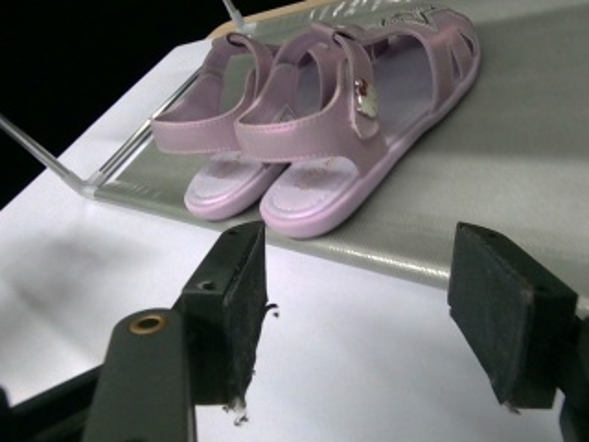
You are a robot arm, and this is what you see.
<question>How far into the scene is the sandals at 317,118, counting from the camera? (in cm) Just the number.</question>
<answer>15.9</answer>
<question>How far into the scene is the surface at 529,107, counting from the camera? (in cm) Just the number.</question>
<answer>18.8</answer>
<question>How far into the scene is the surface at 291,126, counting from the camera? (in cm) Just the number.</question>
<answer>16.0</answer>
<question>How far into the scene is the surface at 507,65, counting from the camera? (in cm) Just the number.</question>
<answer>21.5</answer>
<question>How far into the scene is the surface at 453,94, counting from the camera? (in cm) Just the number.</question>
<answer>20.9</answer>
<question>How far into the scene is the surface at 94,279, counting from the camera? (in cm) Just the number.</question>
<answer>28.9</answer>
